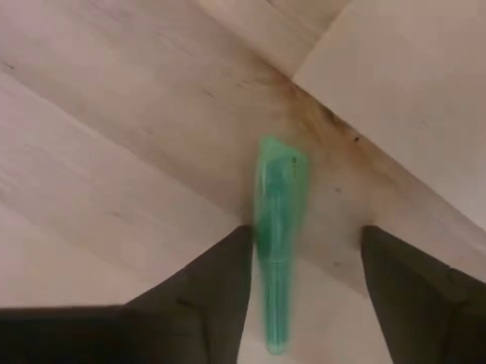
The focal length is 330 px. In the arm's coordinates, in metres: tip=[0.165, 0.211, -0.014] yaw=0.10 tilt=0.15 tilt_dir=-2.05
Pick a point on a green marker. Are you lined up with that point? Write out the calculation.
Green marker: at (277, 243)
Spot straight below the gripper: (310, 239)
Offset right in the picture: about -0.011 m
Offset up in the picture: about 0.000 m
Picture right, in the arm's axes = (cos(yaw), sin(yaw)) = (cos(0.10), sin(0.10)) = (0.995, 0.100)
Picture up, in the arm's axes = (-sin(yaw), cos(yaw)) = (-0.100, 0.995)
Move = offset right * picture right + offset up * picture up = -0.011 * (0.995, 0.100) + 0.000 * (-0.100, 0.995) = (-0.011, -0.001) m
Target = tip + move = (0.165, 0.211) + (-0.011, -0.001) = (0.154, 0.210) m
Distance to move = sqrt((-0.011)^2 + (-0.001)^2) = 0.011 m
Lined up (within 0.02 m)? 0.011 < 0.02, so yes
